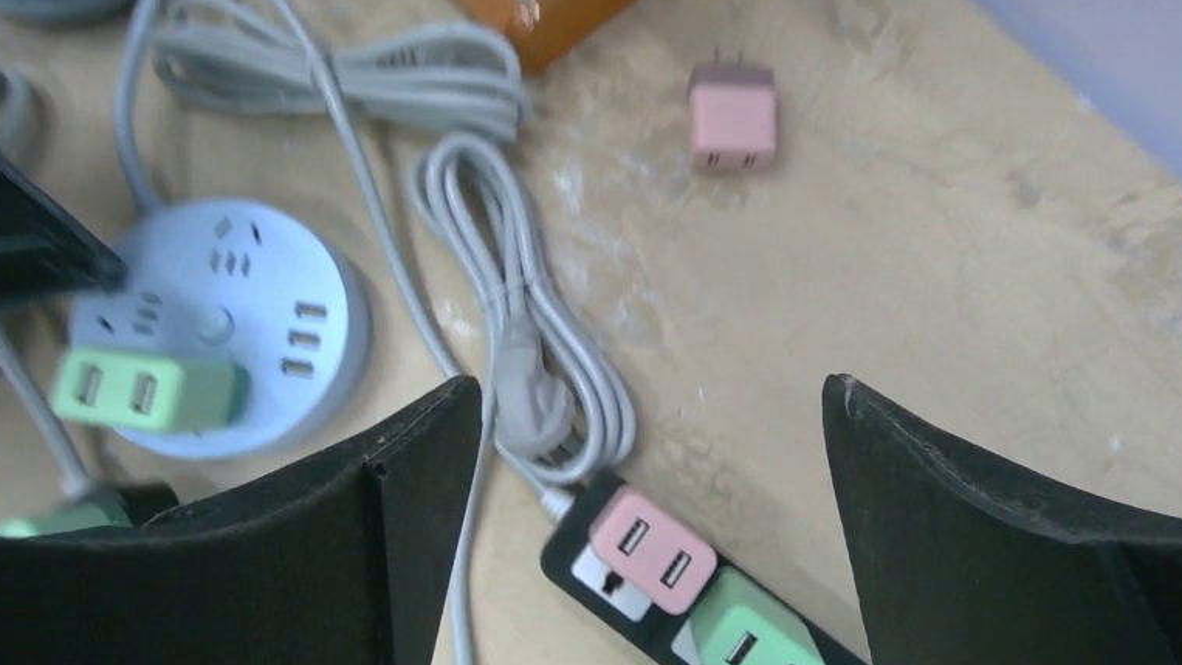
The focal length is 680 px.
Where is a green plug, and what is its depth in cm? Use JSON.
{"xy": [753, 636], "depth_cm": 22.2}
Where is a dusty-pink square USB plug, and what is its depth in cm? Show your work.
Pixel: (652, 551)
Edges: (601, 512), (702, 589)
Size in pixels = √((702 - 601)² + (589 - 512)²) = 127 px
Actual size ≈ 4.3 cm
Depth = focal length × actual size / size in pixels = 680 × 4.3 / 127 = 23.0 cm
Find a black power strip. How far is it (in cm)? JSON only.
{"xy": [657, 631], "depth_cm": 26.4}
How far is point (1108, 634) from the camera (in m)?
0.058
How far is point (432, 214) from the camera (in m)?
0.304
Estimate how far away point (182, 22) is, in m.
0.311
